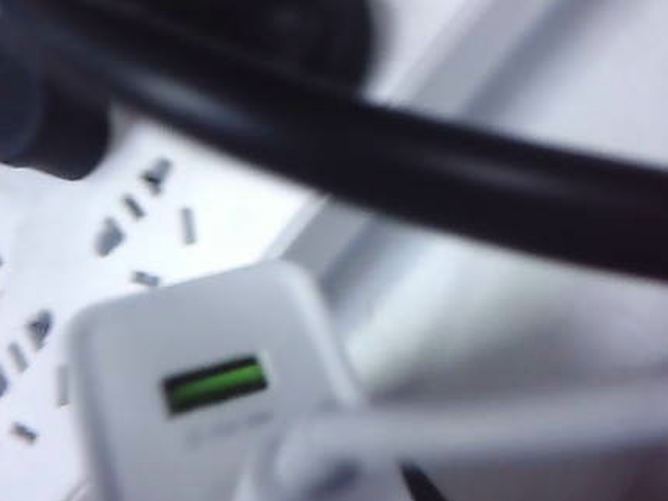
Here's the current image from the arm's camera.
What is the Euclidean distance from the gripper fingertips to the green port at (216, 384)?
1.5 centimeters
